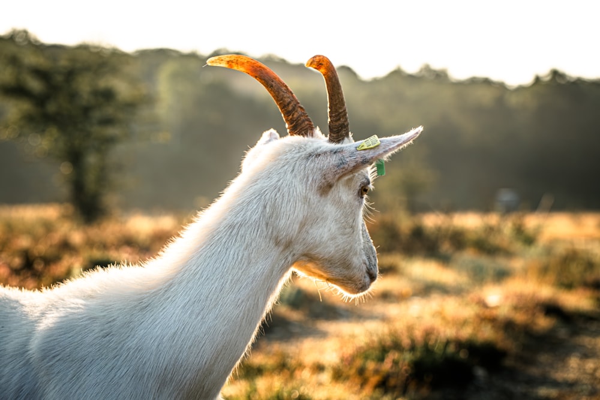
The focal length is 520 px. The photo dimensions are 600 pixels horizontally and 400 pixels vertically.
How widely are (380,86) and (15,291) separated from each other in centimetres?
6678

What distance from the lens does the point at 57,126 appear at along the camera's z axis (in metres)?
16.9

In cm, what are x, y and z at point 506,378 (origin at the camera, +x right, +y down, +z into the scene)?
(233, 201, 584)

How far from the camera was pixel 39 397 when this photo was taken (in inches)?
82.1

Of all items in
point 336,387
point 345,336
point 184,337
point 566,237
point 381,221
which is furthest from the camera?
point 566,237

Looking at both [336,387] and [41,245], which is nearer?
[336,387]

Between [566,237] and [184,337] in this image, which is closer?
[184,337]

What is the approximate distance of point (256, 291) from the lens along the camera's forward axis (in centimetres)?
217

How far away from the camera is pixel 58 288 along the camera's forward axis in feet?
8.11

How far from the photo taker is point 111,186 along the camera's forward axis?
18125mm

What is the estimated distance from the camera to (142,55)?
207 feet

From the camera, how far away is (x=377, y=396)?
4602 millimetres

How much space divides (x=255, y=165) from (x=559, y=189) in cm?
6216

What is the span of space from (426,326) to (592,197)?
181ft

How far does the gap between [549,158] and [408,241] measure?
175 ft

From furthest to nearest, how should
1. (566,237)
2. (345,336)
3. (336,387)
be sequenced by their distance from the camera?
(566,237), (345,336), (336,387)

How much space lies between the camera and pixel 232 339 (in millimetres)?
2088

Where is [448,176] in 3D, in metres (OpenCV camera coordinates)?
(17.38, -2.81, 60.62)

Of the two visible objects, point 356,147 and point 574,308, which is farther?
point 574,308

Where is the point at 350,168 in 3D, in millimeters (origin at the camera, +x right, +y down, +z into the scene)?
(214, -135, 2191)

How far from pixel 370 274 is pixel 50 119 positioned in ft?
55.4

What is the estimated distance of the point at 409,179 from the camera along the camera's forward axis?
2786 cm

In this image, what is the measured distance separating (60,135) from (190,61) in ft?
133
